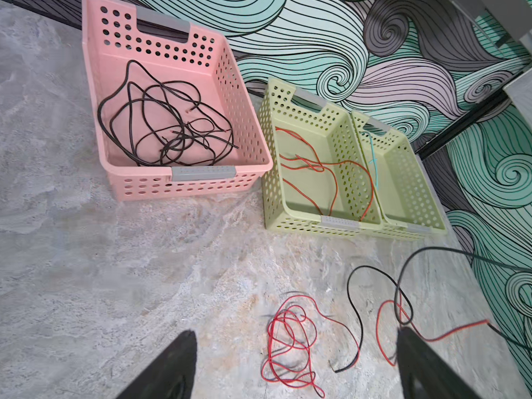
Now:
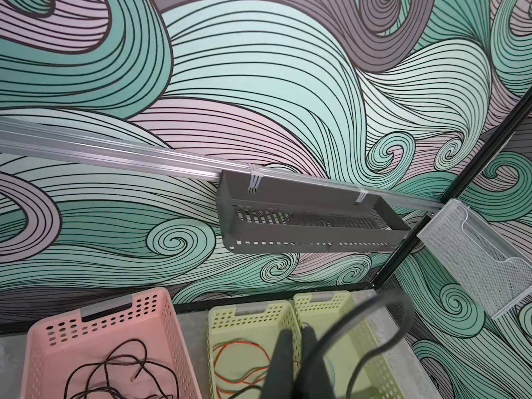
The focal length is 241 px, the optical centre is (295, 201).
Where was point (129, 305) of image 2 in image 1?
[185, 36]
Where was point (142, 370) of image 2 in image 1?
[196, 109]
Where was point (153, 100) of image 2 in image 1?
out of view
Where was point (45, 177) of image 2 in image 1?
out of view
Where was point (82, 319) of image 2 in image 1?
[137, 22]
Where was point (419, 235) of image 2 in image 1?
[508, 88]
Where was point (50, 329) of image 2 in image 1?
[104, 12]
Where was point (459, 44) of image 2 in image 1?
out of view
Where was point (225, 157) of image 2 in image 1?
out of view
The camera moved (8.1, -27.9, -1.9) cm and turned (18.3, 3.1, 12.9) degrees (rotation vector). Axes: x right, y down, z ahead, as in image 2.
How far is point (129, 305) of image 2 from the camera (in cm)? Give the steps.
Match in image 1: (185, 36)
Lens distortion: small, but non-square pixels can throw off triangulation
Depth by eye: about 50.0 cm
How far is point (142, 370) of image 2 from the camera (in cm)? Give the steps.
Match in image 1: (196, 109)
Lens distortion: small, but non-square pixels can throw off triangulation
Depth by eye: about 47.6 cm
